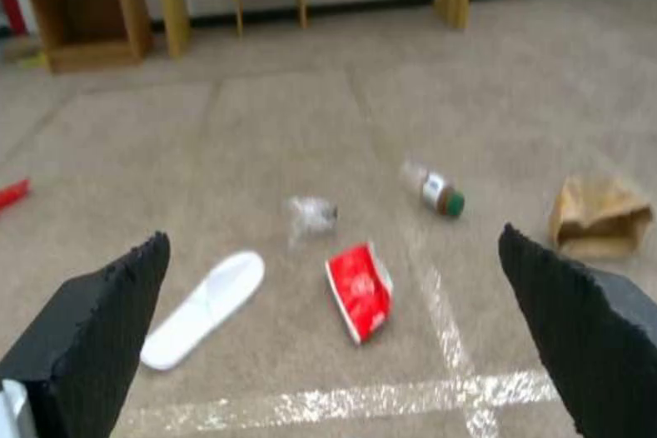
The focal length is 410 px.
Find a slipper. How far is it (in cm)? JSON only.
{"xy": [204, 310], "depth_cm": 75.9}
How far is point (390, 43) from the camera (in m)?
1.84
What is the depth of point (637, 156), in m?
1.04
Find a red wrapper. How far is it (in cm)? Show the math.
Position in the image: (359, 289)
Edge pixels: (345, 249), (379, 327)
Apparent size = sqrt((379 - 345)**2 + (327 - 249)**2) = 85 px
Actual size ~ 15.2 cm
Distance = focal length * actual size / apparent size = 410 * 15.2 / 85 = 73.3 cm
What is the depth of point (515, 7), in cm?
210.6
